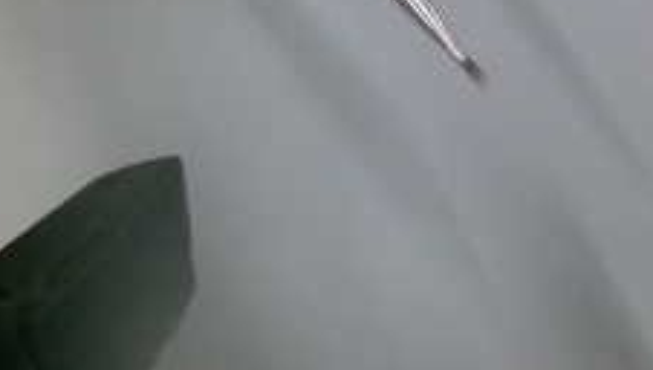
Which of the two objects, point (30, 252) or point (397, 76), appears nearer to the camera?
point (30, 252)

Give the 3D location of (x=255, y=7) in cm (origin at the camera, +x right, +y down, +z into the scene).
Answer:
(-2.1, -5.6, 19.8)

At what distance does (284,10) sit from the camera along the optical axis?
0.196 m

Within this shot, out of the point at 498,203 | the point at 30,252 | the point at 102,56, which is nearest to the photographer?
the point at 30,252

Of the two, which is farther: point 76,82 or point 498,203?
point 76,82

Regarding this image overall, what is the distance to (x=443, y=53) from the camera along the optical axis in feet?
0.583

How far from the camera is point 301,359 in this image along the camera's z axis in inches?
6.55

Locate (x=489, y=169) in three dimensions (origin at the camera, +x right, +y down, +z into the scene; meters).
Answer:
(0.044, -0.004, 0.166)

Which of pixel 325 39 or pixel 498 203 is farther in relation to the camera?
pixel 325 39

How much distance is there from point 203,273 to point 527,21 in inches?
4.54

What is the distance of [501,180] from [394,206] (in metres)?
0.030

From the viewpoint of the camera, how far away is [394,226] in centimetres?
16.9

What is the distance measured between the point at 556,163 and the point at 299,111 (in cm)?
7.5

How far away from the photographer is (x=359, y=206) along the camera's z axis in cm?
17.3

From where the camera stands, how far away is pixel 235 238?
0.180 meters

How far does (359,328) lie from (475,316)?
30mm

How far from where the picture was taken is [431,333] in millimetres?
159

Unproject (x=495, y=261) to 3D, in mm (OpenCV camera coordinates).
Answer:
(44, 20, 160)

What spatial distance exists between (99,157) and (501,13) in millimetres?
127

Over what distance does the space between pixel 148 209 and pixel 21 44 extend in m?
0.161

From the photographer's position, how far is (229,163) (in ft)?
0.611

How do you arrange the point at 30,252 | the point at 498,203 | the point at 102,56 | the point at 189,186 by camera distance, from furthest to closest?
the point at 102,56, the point at 189,186, the point at 498,203, the point at 30,252

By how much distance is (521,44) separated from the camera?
0.173 meters
